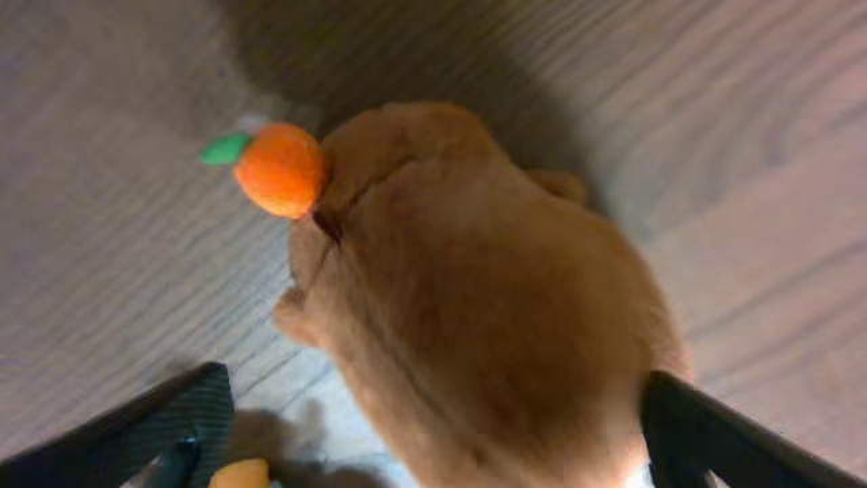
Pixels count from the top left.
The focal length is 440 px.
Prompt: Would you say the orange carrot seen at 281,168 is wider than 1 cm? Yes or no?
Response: yes

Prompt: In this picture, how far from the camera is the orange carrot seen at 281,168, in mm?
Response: around 92 mm

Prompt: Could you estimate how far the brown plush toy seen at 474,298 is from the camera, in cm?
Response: around 8.6 cm

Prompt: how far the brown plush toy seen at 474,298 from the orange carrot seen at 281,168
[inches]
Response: around 1.9 in

